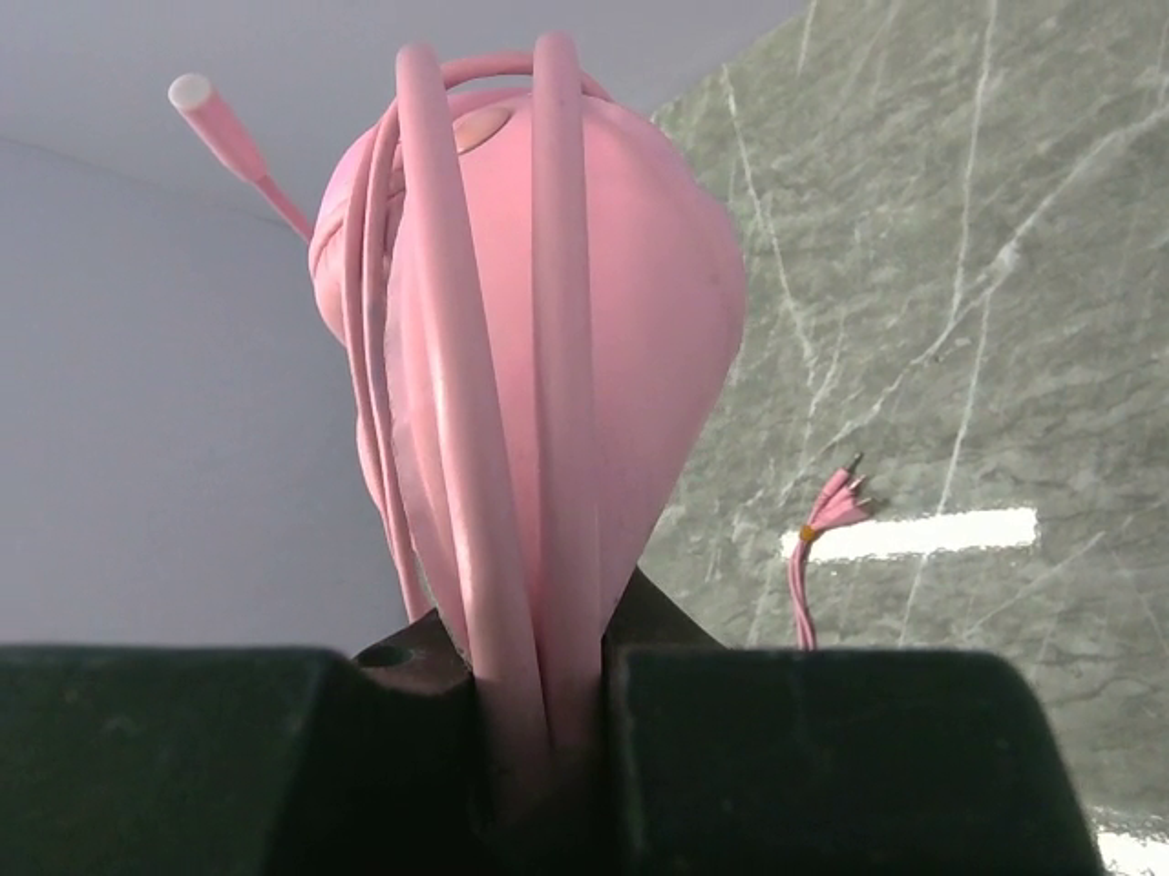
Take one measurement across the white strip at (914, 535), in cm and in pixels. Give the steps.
True span ≈ 13.6 cm
Edge pixels: (816, 544), (1036, 526)
Span in pixels = sqrt((1036 - 816)^2 + (544 - 526)^2) = 221 px
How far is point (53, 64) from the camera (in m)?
0.643
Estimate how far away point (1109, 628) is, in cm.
36.0
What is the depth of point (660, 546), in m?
0.605
